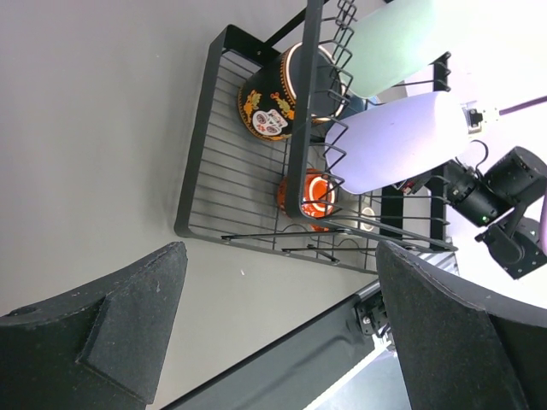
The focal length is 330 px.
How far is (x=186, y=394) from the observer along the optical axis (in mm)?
418

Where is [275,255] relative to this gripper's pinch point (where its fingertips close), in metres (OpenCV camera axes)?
(-0.004, 0.059, 0.372)

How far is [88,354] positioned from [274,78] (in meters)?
0.38

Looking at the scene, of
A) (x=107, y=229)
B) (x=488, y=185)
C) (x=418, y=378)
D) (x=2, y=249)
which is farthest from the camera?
(x=488, y=185)

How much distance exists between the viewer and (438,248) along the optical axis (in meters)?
0.33

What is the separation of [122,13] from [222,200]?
0.27 metres

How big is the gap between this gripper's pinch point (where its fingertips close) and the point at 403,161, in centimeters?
17.1

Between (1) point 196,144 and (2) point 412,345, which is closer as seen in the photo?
(2) point 412,345

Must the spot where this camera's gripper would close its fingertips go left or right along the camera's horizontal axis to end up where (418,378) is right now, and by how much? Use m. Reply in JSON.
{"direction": "right", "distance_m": 0.043}

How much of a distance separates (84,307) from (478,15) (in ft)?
1.23

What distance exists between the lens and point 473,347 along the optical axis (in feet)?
0.24

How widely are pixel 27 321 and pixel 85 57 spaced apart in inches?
16.29

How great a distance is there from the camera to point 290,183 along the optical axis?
24.6 cm

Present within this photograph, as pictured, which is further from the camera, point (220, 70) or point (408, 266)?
point (220, 70)

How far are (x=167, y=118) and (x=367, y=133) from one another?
27.2cm

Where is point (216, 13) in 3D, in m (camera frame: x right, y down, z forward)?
(-0.092, -0.288, 0.496)

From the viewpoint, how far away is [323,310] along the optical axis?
1.880 feet

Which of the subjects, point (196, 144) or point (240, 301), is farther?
point (240, 301)

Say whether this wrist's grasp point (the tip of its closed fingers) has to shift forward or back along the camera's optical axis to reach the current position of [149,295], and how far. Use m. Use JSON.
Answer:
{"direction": "back", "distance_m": 0.040}

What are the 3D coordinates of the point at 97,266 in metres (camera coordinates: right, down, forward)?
(-0.202, 0.069, 0.371)

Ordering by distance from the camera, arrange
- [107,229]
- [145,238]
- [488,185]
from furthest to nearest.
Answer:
1. [488,185]
2. [145,238]
3. [107,229]

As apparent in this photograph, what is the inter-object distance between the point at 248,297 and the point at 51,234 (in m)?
0.26

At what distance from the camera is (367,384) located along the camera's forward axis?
61.7 centimetres

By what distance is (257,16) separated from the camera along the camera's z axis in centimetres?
54.3

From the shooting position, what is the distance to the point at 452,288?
0.293 feet

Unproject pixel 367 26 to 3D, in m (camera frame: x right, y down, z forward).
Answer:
(0.086, -0.170, 0.316)

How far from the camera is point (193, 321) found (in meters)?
0.43
